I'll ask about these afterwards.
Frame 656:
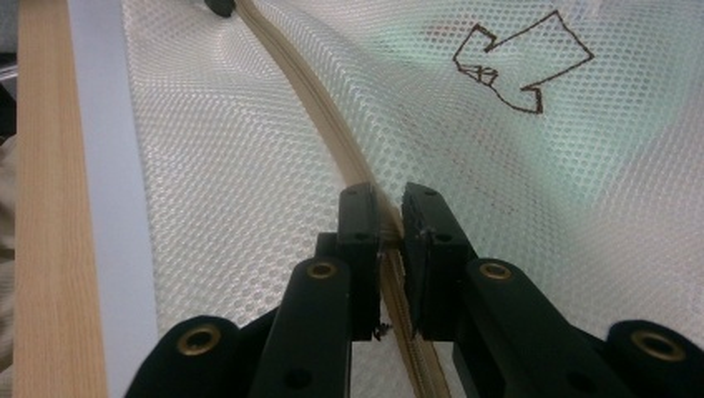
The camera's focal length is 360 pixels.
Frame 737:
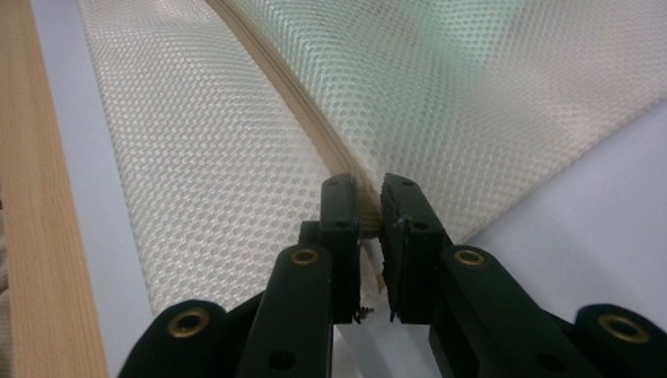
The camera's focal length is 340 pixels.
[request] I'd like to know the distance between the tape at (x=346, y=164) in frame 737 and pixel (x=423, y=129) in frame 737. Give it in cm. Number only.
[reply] 4.6
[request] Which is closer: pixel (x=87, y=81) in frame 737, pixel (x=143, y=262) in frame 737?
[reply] pixel (x=143, y=262) in frame 737
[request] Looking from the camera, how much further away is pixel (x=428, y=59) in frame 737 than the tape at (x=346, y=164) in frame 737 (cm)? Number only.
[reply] 4.5
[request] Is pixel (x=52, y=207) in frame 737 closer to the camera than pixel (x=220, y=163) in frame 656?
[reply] nope
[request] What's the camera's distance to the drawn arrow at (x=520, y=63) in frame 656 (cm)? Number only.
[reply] 18.7
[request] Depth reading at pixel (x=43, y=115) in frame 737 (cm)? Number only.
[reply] 23.3
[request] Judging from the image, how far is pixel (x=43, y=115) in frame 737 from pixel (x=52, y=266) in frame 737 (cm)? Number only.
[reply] 11.7
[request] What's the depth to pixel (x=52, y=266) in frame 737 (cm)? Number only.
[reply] 18.0
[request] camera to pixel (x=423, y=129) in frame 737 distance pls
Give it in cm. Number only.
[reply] 15.5
